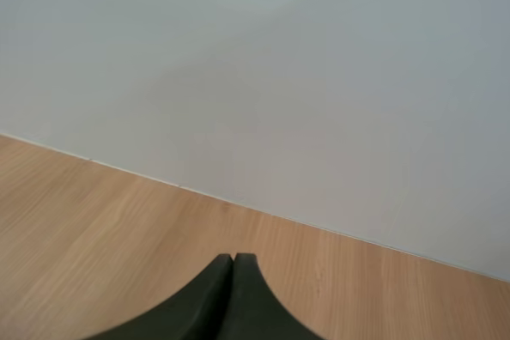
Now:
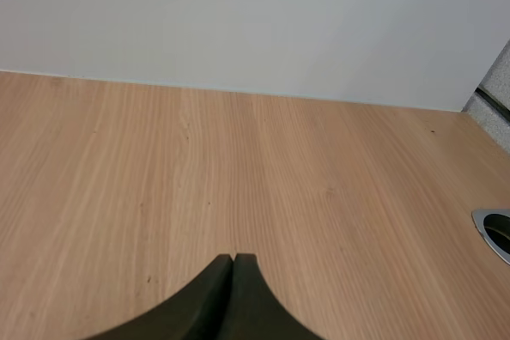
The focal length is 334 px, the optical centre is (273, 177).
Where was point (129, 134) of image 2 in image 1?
[271, 274]
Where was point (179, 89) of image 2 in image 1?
[318, 230]
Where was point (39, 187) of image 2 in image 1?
hidden
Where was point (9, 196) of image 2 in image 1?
hidden
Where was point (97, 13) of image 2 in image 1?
[271, 168]
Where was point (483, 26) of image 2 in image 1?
out of view
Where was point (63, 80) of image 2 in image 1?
[230, 205]
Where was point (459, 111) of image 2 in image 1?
out of view
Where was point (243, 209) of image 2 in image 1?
out of view
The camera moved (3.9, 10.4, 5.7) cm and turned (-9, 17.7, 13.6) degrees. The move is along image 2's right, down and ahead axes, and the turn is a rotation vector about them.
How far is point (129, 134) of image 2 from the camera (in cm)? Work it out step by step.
Match in image 1: (271, 274)
Lens distortion: small
With the camera's turn undone = (271, 274) rotated by (9, -17.7, -13.6) degrees = (184, 232)
Shift in y = 232 - 134 = 98 px
Pixels from centre = 232 - 177 = 55 px
Depth = (focal length · move down - pixels from centre · move ahead) / shift = (334 · 10.4 - 55 · 5.7) / 98 = (3473.6 - 313.5) / 98 = 3160.1 / 98 = 32.2 cm
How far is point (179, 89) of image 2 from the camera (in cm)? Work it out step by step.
Match in image 1: (318, 230)
Lens distortion: small
With the camera's turn undone = (318, 230) rotated by (9, -17.7, -13.6) degrees = (220, 178)
Shift in y = 178 - 89 = 89 px
Pixels from centre = 178 - 177 = 1 px
Depth = (focal length · move down - pixels from centre · move ahead) / shift = (334 · 10.4 - 1 · 5.7) / 89 = (3473.6 - 5.7) / 89 = 3467.9 / 89 = 39.0 cm
